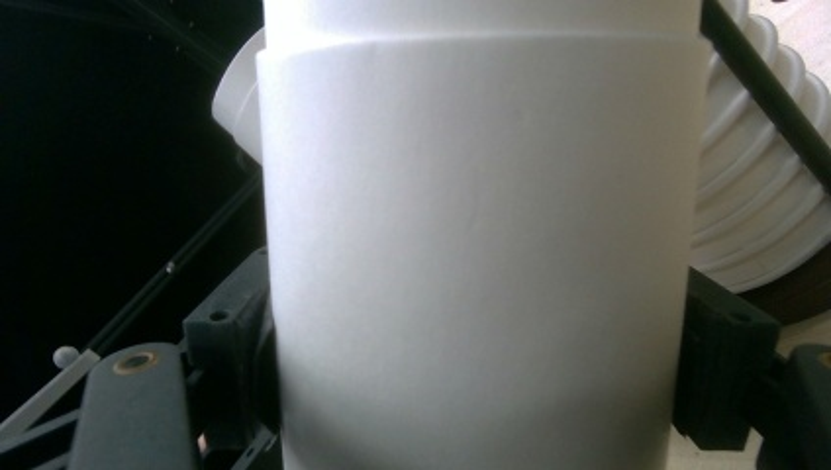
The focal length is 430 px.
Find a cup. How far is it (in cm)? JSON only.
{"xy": [481, 265], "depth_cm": 5.2}
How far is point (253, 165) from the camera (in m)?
1.51
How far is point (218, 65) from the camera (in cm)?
151.2
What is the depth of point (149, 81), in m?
1.45
